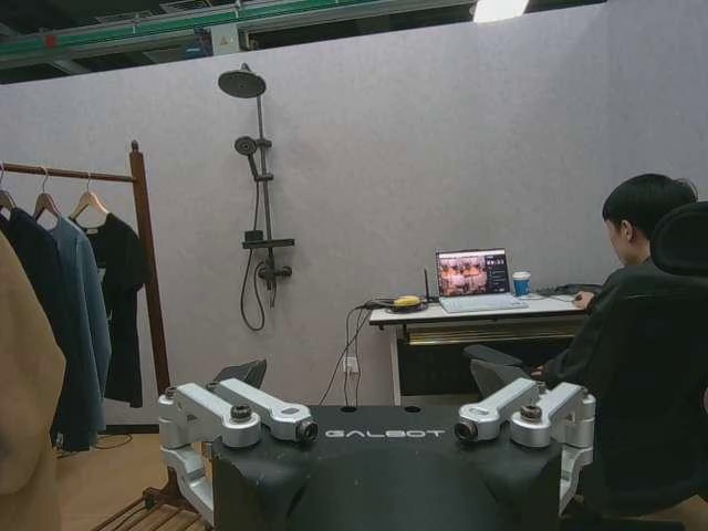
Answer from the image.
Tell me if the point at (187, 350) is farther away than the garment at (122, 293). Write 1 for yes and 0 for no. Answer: 1
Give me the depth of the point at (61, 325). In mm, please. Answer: I'd say 1156 millimeters.
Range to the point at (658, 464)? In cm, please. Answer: Close to 105.3 centimeters.
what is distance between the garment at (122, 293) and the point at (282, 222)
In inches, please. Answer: 44.6 inches
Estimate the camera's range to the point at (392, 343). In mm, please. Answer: The camera is 2117 millimeters from the point at (392, 343).
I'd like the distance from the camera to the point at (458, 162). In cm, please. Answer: The point at (458, 162) sits about 225.7 centimeters away.
